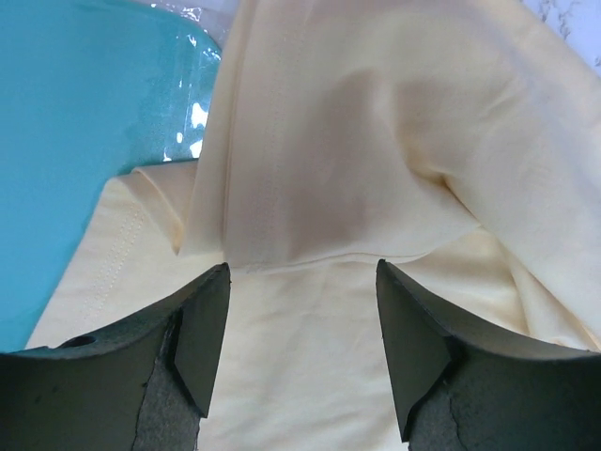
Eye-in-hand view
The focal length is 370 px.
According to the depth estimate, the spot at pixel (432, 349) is 3.3 in from the camera.
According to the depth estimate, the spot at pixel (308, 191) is 6.3 in from the camera.
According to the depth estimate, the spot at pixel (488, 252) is 7.7 in from the camera.
